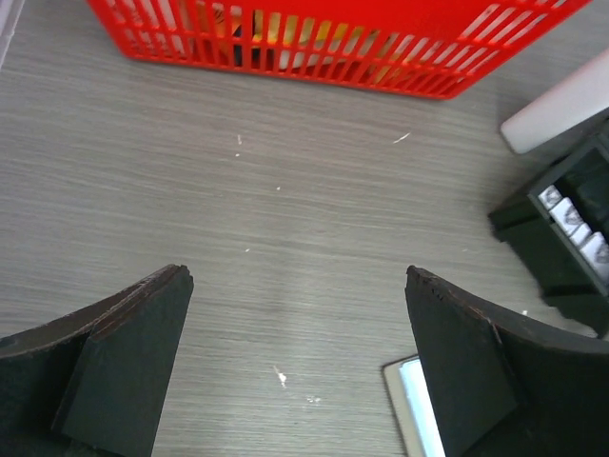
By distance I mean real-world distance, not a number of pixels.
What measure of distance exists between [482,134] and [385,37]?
196mm

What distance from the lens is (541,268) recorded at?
400mm

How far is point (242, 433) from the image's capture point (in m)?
0.335

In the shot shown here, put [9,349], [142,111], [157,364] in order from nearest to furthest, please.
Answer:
1. [9,349]
2. [157,364]
3. [142,111]

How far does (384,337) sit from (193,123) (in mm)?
296

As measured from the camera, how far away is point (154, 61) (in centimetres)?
39.5

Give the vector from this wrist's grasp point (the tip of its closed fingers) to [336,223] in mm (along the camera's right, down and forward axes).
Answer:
(36, -26, 245)

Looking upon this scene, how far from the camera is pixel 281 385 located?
0.350 metres

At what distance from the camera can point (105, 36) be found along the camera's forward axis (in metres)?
0.393

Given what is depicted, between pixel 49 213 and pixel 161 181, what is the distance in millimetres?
104

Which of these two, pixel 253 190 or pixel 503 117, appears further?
pixel 503 117

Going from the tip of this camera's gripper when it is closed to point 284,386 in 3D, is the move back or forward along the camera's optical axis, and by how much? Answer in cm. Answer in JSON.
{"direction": "forward", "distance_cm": 20.1}

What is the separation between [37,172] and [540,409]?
422mm

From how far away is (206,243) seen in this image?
36.6 cm

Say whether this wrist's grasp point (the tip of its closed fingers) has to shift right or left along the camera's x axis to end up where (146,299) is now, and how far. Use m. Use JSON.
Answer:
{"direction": "left", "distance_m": 0.043}

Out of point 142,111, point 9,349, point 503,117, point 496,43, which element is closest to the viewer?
point 9,349

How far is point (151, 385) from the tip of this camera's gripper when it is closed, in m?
0.064

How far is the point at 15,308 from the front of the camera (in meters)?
0.325

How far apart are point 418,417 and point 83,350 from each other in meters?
0.364

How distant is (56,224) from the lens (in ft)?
1.133

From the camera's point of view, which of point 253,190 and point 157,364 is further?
point 253,190

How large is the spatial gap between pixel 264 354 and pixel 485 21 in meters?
0.350

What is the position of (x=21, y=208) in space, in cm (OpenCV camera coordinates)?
(-26.4, -2.0, 34.3)

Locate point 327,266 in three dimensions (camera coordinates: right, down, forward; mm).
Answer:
(23, 36, 383)

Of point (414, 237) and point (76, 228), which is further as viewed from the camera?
point (414, 237)

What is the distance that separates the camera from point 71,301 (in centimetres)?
33.4

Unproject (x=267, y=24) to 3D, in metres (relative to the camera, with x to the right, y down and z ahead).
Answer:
(-0.033, -0.178, 0.321)
